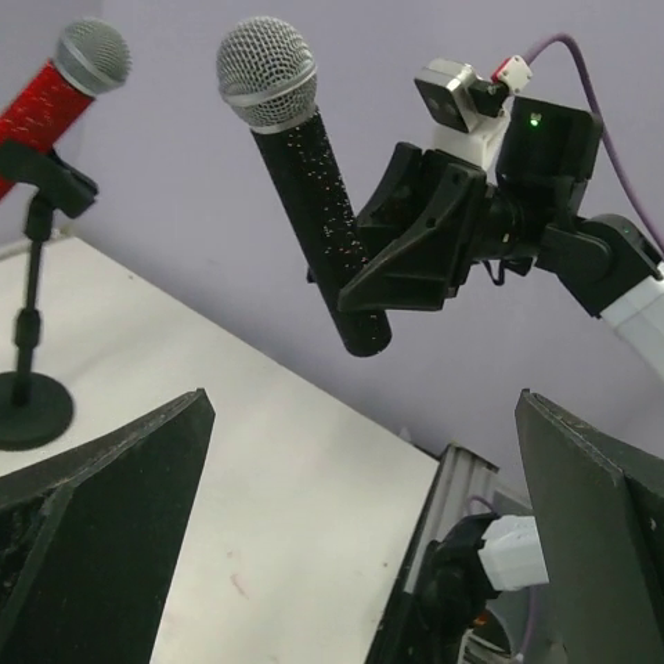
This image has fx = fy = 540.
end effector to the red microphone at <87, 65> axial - 325 mm.
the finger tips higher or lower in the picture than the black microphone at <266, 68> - Lower.
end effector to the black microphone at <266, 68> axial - 188 mm.
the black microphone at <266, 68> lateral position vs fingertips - Left: 51 mm.
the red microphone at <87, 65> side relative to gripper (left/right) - Left.
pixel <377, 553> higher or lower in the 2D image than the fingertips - Lower.
